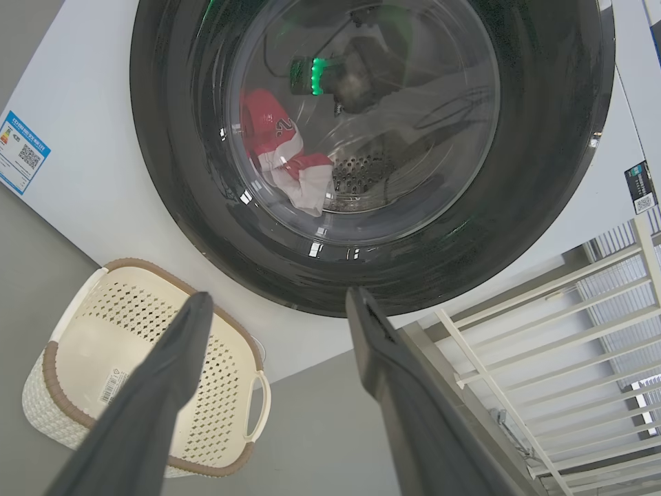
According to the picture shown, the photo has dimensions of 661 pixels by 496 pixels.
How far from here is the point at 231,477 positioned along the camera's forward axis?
0.517 m

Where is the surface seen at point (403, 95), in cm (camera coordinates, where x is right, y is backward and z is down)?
(8.1, -38.2, -17.0)

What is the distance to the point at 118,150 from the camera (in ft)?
1.223

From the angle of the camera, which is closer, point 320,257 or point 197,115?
point 197,115

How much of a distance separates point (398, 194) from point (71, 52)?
40.6 centimetres

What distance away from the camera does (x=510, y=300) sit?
1367 millimetres

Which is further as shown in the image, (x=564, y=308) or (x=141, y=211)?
(x=564, y=308)

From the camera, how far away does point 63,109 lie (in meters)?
0.347

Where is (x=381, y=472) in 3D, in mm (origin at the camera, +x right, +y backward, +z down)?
(128, -870, 569)

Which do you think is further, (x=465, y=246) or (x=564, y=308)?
(x=564, y=308)

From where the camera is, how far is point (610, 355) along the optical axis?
1.433 m

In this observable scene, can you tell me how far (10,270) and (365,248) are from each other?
47.1 cm

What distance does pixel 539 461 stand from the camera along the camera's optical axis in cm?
188.6

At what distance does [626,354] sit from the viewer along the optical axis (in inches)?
55.96

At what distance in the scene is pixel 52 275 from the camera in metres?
0.435

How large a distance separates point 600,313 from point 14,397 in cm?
172.9

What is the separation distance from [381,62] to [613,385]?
186.0 centimetres

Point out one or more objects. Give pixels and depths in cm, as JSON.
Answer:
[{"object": "door", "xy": [180, 173], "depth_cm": 34.9}, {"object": "basket", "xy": [124, 324], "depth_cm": 47.0}, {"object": "white metal rack", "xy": [573, 344], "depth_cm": 143.7}]
